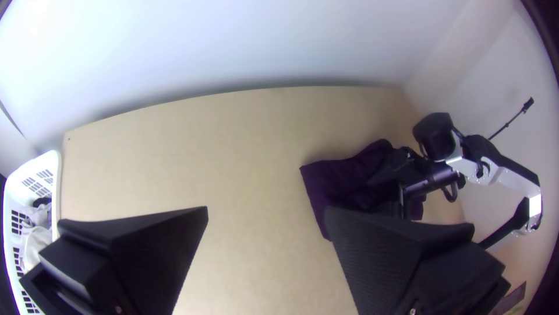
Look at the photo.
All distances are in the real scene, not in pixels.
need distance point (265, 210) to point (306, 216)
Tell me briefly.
Around 8.2 centimetres, point to point.
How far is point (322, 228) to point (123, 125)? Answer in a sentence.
My estimate is 48.4 centimetres.
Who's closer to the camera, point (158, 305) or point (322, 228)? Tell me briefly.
Point (158, 305), by the look of it.
